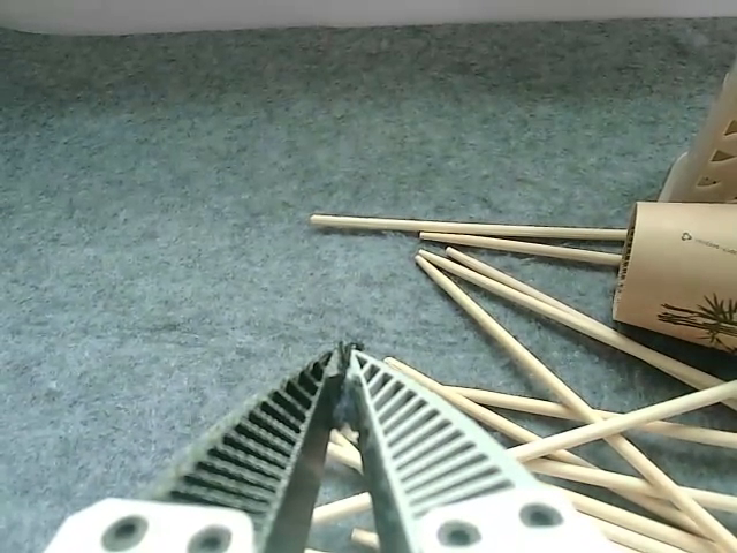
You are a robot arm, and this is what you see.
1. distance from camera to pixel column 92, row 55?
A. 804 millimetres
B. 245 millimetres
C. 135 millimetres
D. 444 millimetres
D
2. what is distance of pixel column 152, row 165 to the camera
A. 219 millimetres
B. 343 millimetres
B
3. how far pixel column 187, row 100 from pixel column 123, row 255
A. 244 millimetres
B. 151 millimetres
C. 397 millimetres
B
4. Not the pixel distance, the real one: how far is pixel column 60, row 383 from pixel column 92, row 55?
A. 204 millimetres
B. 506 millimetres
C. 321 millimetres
C
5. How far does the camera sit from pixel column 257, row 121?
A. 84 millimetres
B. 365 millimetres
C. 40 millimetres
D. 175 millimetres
B
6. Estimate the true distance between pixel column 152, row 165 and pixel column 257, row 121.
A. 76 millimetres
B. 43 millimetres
A
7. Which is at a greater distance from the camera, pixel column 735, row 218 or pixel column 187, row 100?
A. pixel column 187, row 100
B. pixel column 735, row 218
A
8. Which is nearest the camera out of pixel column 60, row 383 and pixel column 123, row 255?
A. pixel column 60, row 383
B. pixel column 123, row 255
A
